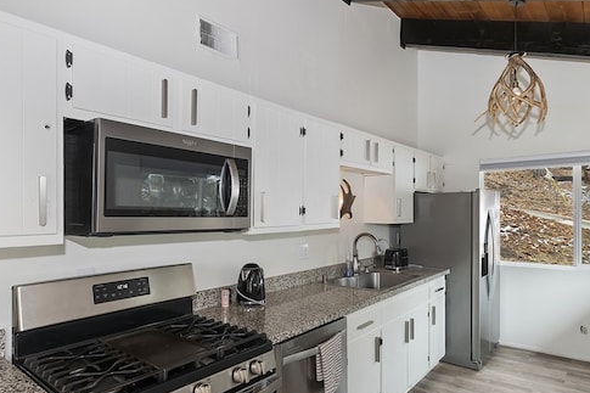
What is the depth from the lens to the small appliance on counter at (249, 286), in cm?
241.6
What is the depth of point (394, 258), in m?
3.857
